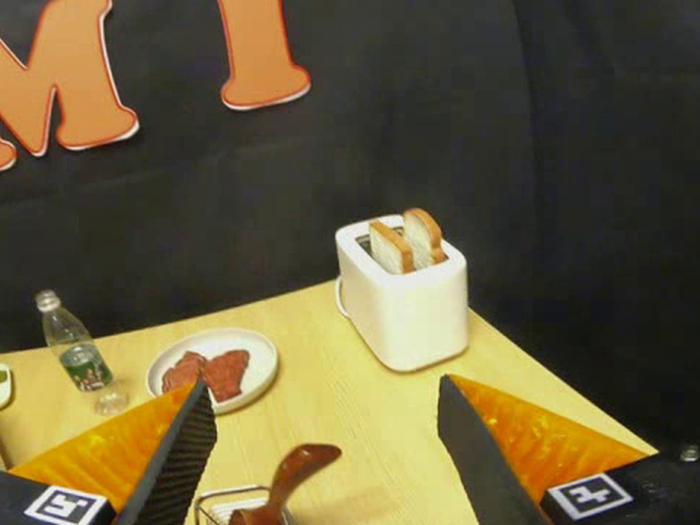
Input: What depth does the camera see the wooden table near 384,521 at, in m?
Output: Close to 0.390 m.
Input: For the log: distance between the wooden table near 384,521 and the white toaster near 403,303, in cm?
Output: Just about 28.4 cm.
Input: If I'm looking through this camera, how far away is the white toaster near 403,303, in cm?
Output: The camera is 54.8 cm from the white toaster near 403,303.
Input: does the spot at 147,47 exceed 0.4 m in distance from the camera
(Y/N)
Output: Y
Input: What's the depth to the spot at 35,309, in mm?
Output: It's roughly 809 mm from the lens.
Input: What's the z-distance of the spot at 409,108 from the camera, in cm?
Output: Estimated at 86.6 cm.
